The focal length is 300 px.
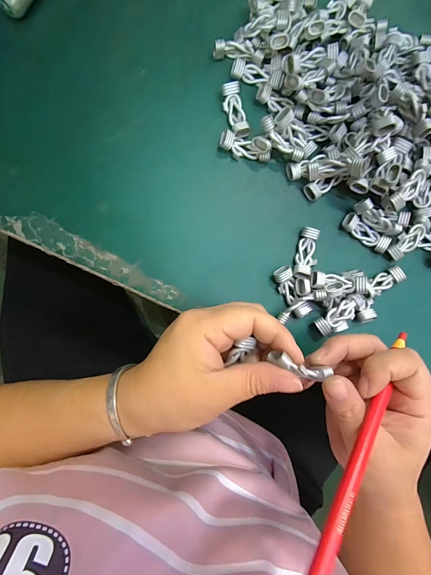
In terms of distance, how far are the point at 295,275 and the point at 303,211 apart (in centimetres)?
6.0

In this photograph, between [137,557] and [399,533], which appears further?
[399,533]

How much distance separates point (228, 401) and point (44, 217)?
0.662 ft

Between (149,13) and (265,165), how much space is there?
0.17 meters

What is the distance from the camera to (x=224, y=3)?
265mm

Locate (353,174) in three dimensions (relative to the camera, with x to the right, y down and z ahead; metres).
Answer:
(0.111, -0.091, 0.240)

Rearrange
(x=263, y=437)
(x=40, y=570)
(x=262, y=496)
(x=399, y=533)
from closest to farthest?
1. (x=40, y=570)
2. (x=399, y=533)
3. (x=262, y=496)
4. (x=263, y=437)

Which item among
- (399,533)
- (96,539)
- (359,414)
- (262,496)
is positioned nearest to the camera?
(96,539)

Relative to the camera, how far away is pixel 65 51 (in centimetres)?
25.3

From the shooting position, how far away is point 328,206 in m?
0.27

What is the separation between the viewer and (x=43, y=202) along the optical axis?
24.1 centimetres

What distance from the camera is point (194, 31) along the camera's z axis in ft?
0.86

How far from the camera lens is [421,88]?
0.807 ft

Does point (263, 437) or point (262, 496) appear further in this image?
point (263, 437)

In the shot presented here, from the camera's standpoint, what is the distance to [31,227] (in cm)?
23.9

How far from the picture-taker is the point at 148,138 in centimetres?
25.1

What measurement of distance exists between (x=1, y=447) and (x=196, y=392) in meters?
0.14

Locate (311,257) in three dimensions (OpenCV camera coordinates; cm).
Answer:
(8.3, -2.6, 25.8)

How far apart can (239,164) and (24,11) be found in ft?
0.68

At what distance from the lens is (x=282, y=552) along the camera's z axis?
0.631ft

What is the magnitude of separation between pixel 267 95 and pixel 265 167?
0.193 ft

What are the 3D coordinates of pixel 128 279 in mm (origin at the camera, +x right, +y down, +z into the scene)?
(-72, -7, 245)

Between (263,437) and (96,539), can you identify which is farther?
(263,437)
